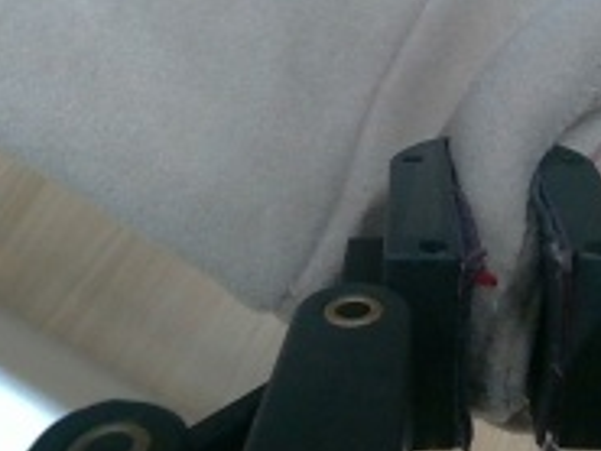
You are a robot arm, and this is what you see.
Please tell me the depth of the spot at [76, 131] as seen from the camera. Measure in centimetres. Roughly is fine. It's about 12 cm away.
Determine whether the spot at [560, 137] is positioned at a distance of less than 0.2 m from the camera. yes
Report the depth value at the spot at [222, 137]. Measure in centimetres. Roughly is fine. Roughly 13 cm from the viewpoint.
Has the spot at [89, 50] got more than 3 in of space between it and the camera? yes
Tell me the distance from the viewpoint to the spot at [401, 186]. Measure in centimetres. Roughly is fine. The depth is 9 cm.
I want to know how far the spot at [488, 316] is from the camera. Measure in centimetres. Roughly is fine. Depth: 9 cm.
